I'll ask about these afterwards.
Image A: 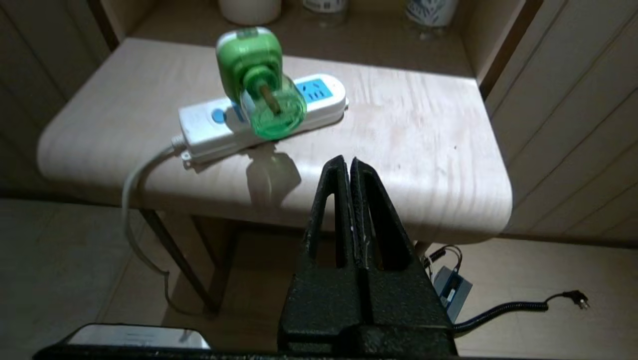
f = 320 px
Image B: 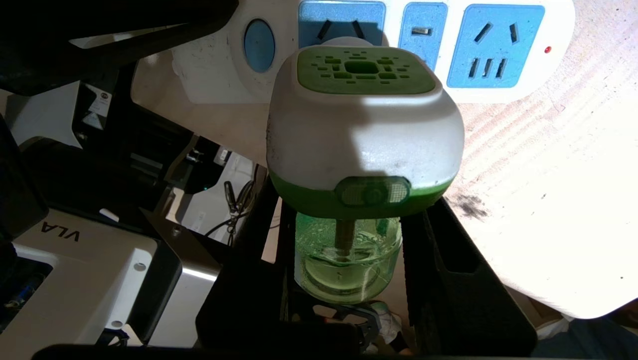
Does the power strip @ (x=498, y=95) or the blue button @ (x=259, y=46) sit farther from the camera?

the power strip

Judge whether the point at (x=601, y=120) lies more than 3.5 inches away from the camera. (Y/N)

Y

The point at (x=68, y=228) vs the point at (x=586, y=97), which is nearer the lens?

the point at (x=586, y=97)

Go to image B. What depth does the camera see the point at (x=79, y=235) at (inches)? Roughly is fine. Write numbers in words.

twelve inches

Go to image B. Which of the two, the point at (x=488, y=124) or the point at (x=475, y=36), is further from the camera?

the point at (x=488, y=124)

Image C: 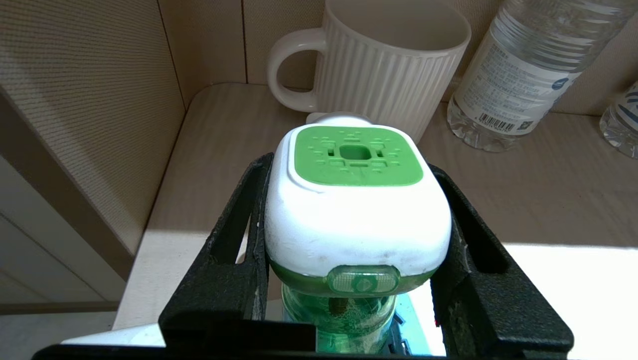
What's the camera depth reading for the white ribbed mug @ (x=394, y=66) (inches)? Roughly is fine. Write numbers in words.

seven inches

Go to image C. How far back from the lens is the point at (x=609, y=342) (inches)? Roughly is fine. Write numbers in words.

seven inches

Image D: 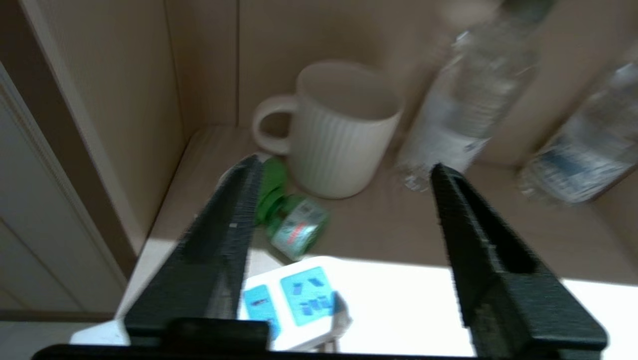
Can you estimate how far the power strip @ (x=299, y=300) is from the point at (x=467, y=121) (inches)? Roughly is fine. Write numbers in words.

eight inches

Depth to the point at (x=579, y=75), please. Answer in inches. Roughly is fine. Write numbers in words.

thirteen inches

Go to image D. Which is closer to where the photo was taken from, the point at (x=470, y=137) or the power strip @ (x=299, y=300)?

the power strip @ (x=299, y=300)

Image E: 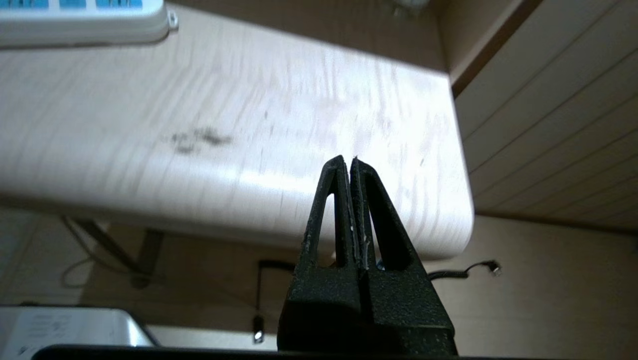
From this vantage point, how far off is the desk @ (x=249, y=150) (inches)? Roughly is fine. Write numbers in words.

eleven inches

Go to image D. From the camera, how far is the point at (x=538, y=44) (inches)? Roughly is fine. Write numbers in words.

twelve inches

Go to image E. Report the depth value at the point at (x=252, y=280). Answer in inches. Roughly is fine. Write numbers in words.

thirty-seven inches

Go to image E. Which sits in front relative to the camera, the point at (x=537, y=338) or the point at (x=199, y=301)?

the point at (x=199, y=301)

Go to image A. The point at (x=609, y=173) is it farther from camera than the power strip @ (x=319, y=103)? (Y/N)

Y

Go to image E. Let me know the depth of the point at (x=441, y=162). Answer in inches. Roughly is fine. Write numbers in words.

thirteen inches

